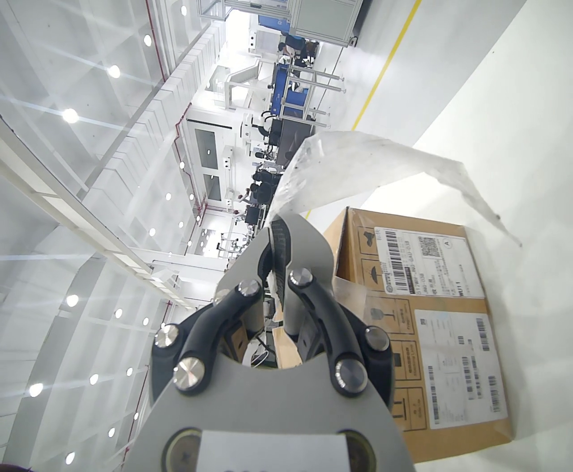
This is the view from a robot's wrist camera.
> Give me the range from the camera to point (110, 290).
Its depth is about 455.8 centimetres.
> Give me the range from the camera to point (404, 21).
Its depth is about 149.3 centimetres.
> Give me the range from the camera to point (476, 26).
Its depth is about 85.1 centimetres.
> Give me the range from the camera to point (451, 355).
Its depth is about 20.0 centimetres.
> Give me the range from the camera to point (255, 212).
Its depth is about 485.5 centimetres.
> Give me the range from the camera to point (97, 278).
Its depth is about 422.1 centimetres.
